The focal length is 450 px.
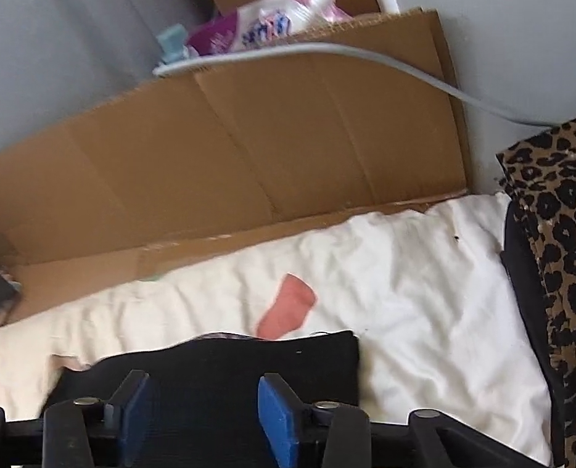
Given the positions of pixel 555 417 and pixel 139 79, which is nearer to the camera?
pixel 555 417

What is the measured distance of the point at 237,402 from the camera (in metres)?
0.342

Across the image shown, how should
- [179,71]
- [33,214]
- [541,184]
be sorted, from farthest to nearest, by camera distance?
[33,214] > [179,71] > [541,184]

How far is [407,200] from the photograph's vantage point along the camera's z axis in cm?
50.6

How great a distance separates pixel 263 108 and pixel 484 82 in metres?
0.220

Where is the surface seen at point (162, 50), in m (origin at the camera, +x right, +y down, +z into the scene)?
(-0.164, -0.257, 0.585)

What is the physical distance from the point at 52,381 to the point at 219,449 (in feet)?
0.883

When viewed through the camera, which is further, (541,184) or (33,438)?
(541,184)

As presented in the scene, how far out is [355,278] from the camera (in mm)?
438

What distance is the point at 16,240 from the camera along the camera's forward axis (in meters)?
0.712

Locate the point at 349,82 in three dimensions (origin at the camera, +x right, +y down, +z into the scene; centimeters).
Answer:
(6.0, -13.8, 40.4)

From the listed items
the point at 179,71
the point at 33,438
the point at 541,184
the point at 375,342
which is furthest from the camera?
the point at 179,71

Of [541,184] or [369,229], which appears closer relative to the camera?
[541,184]

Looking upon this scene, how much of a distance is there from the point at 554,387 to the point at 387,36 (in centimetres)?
30.2

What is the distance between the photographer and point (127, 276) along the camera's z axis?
0.615 m

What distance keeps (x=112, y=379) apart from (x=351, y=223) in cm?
28.8

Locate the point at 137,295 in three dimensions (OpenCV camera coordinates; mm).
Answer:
(-186, 75, 543)

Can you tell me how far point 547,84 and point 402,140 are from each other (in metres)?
0.167

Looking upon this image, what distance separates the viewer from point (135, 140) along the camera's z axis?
0.515 meters

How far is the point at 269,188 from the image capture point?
529mm

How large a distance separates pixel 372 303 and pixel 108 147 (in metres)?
0.361

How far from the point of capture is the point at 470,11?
1.163ft

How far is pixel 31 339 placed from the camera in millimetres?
555
